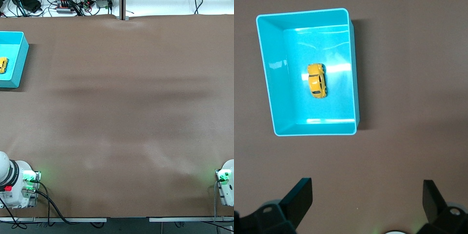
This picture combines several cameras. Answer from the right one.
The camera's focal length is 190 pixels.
Q: is the bin at (354, 73) on the gripper's right side
Reply YES or NO.
A: NO
Q: Tell me how much farther the gripper must advance to line up with the bin at (354, 73). Use mm. Reply in plain English.
A: Looks like 377 mm.
